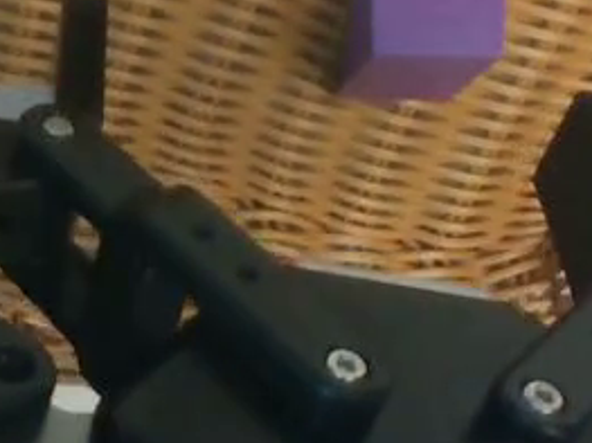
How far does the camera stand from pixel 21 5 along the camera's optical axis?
0.316m

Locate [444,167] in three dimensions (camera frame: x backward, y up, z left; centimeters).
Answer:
(-36.5, 1.4, -3.8)

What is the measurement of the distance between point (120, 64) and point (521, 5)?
9.6 cm

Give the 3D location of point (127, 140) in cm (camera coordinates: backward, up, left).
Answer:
(-34.5, 2.1, 4.3)

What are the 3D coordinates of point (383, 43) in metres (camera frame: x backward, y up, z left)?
(-0.307, 0.039, -0.019)

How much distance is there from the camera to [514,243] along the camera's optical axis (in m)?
0.384

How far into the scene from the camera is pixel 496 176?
370mm

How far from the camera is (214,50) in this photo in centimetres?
33.1

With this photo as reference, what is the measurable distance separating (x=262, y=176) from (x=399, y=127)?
0.037 metres

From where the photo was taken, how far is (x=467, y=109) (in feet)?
1.160

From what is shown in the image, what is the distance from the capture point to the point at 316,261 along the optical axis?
0.371 m

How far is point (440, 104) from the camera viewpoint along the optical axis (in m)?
0.350

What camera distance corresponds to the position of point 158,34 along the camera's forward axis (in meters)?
0.326

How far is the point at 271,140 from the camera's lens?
352 millimetres
